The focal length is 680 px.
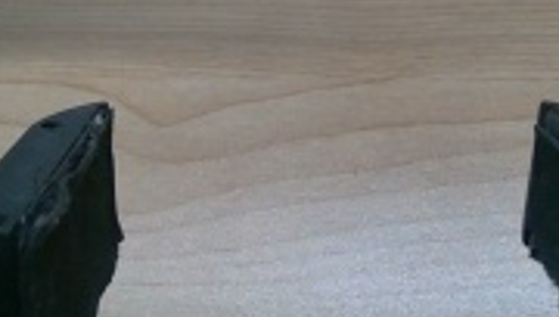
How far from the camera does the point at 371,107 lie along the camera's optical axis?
0.168 metres

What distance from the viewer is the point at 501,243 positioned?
148mm

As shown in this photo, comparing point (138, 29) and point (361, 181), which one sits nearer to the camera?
point (361, 181)

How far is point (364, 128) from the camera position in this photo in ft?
0.543

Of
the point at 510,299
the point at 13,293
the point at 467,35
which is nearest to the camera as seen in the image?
the point at 13,293

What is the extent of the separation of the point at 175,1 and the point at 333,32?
4.8 centimetres

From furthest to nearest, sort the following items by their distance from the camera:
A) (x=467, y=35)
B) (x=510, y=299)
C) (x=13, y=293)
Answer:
1. (x=467, y=35)
2. (x=510, y=299)
3. (x=13, y=293)

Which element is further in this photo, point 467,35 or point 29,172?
point 467,35

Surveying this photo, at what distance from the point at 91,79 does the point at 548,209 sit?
13.1cm

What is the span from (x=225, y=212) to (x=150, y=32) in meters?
0.061

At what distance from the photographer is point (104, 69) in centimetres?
18.6

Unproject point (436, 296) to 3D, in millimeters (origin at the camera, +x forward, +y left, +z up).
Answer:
(145, -33, -29)

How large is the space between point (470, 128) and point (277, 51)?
54mm

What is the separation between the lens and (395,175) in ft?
0.520

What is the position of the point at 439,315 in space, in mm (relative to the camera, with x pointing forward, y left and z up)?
(143, -33, -32)

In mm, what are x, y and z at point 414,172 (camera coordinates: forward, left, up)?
(158, -31, -3)

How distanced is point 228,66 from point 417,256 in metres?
0.070

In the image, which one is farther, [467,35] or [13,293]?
[467,35]

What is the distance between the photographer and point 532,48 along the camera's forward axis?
0.169 meters

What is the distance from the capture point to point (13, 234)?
67mm

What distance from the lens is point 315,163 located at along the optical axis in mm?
163

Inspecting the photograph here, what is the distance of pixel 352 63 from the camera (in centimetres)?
17.5

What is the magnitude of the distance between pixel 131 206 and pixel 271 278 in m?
0.040
